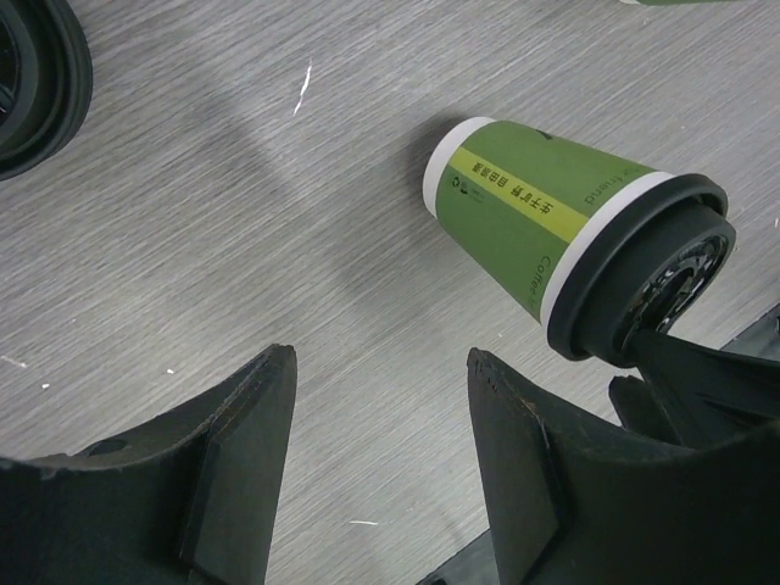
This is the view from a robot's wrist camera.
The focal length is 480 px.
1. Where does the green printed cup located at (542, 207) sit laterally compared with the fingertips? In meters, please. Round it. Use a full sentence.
The left/right displacement of the green printed cup located at (542, 207) relative to the tool tip is 0.06 meters right.
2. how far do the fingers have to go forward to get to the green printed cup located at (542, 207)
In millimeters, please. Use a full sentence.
The forward offset of the green printed cup located at (542, 207) from the gripper's fingertips along the gripper's pointing direction is 61 millimeters.
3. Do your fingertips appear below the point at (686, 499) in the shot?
No.
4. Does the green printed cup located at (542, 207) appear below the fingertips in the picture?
No.
